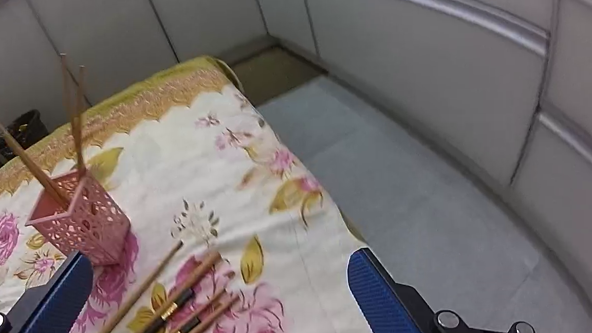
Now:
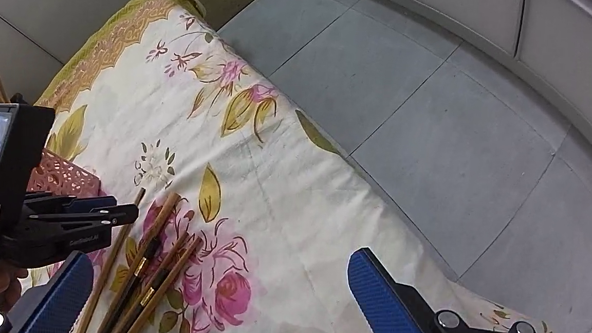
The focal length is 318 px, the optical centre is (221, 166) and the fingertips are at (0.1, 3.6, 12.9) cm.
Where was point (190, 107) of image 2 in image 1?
[239, 180]
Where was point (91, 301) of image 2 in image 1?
out of view
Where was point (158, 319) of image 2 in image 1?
out of view
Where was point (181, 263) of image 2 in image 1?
[215, 315]
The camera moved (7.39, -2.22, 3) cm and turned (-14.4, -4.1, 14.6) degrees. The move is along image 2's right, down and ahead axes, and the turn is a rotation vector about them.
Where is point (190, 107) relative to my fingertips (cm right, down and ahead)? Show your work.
In image 1: (239, 180)
Lens distortion: small
Without the rotation = (239, 180) rotated by (14.4, 4.1, -14.6) degrees = (255, 92)
Shift in x = 255 - 190 = 65 px
Pixels from centre = 255 - 221 = 34 px
Depth = (focal length × move right - pixels from centre × move ahead) / shift = (318 × 7.39 - 34 × 3) / 65 = (2350.02 - 102) / 65 = 2248.02 / 65 = 34.6 cm
Right of the camera ≈ -3.4 cm
Down from the camera ≈ -6.6 cm
From the fingertips = (right, down, depth) - fingertips = (-3.4, -6.6, 34.6) - (0.1, 3.6, 12.9) = (-3.5, -10.2, 21.7) cm
Is that point where the fingertips would close? no
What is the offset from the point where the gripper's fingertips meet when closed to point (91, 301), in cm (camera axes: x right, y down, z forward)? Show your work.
In image 1: out of view, so can't triangulate
Estimated depth ≈ 30.0 cm
Right of the camera ≈ -14.0 cm
Down from the camera ≈ 14.5 cm
From the fingertips = (right, down, depth) - fingertips = (-14.0, 14.5, 30.0) - (0.1, 3.6, 12.9) = (-14.1, 10.9, 17.1) cm
Is that point where the fingertips would close? no
